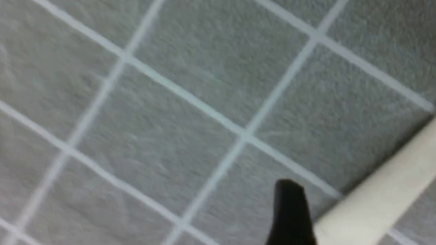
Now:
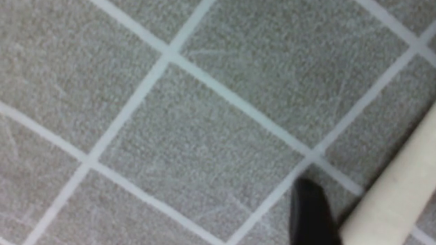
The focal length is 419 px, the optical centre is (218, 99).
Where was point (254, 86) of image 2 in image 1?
[315, 159]
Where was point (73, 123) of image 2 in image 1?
[170, 195]
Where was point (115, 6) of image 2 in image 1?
[202, 102]
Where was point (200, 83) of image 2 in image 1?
[270, 158]
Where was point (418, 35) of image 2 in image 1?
out of view
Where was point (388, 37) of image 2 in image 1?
[425, 114]
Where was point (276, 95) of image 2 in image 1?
[334, 166]
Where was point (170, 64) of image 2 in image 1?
[245, 144]
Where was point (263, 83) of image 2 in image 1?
[322, 156]
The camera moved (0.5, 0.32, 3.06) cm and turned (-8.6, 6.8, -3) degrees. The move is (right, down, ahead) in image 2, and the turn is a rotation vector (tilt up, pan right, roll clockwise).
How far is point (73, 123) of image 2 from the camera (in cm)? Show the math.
Match in image 1: (170, 195)
Lens distortion: small
Corrected for the turn = (170, 195) rotated by (8.6, -6.8, 3) degrees = (117, 128)
Shift in x = 117 - 73 = 44 px
Pixels from centre = 117 - 218 = -101 px
Depth = (focal length · move right - pixels from centre · move ahead) / shift = (419 · 0.5 - (-101) · 3.06) / 44 = (209.5 - (-309.06)) / 44 = 518.56 / 44 = 11.8 cm
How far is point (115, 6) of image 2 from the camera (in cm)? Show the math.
Match in image 1: (202, 102)
Lens distortion: small
Corrected for the turn = (202, 102) rotated by (8.6, -6.8, 3) degrees = (153, 36)
Shift in x = 153 - 115 = 38 px
Pixels from centre = 153 - 218 = -65 px
Depth = (focal length · move right - pixels from centre · move ahead) / shift = (419 · 0.5 - (-65) · 3.06) / 38 = (209.5 - (-198.9)) / 38 = 408.4 / 38 = 10.7 cm
